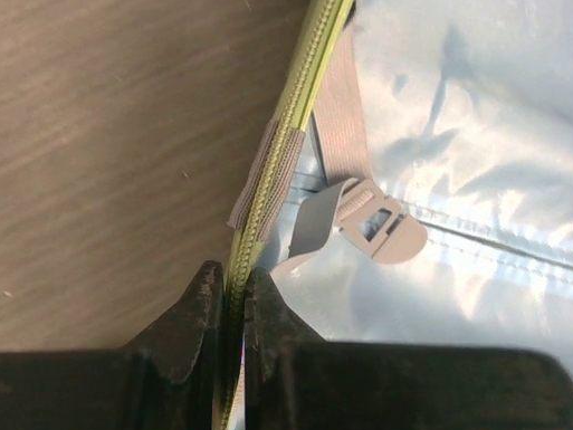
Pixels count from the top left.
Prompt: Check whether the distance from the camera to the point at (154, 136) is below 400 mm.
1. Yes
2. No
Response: 1

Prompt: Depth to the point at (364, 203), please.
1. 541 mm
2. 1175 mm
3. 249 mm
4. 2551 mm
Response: 3

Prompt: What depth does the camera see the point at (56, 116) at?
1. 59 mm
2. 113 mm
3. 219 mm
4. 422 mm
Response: 3

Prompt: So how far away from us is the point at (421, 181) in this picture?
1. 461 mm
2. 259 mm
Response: 2

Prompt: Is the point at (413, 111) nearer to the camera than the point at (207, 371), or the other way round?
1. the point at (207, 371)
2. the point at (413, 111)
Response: 1

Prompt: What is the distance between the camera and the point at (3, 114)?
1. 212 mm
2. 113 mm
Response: 1

